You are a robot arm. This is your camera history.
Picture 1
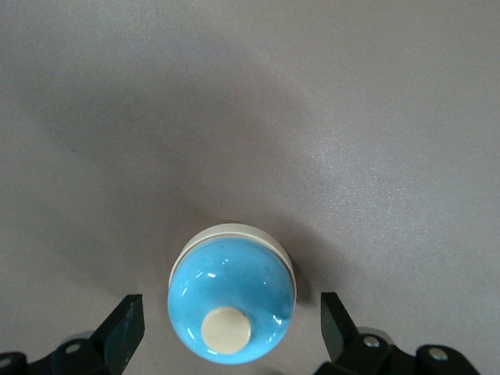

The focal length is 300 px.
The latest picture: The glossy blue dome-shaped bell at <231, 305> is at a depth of 4.7 in.
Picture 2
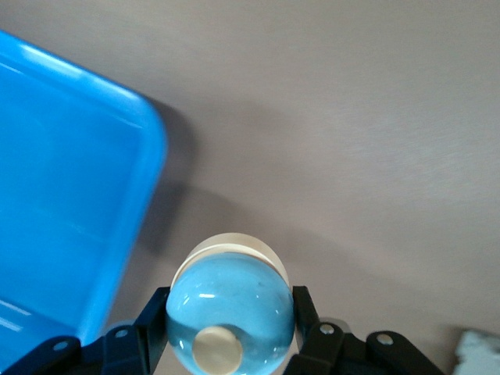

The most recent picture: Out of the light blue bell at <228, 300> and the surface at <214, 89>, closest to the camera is the light blue bell at <228, 300>.
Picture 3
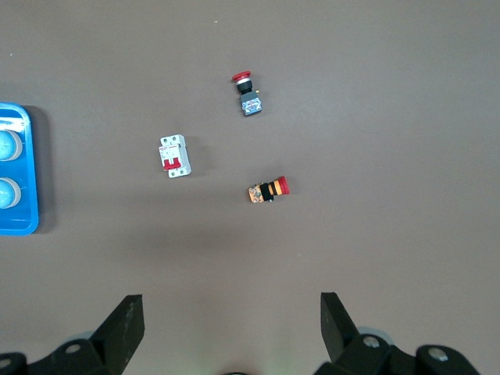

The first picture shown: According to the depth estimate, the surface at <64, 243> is 6.2 in from the camera.
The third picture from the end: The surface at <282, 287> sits 5.1 in from the camera.
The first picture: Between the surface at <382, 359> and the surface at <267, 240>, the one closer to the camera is the surface at <382, 359>.
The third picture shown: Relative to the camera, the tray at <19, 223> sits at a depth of 24.7 in.
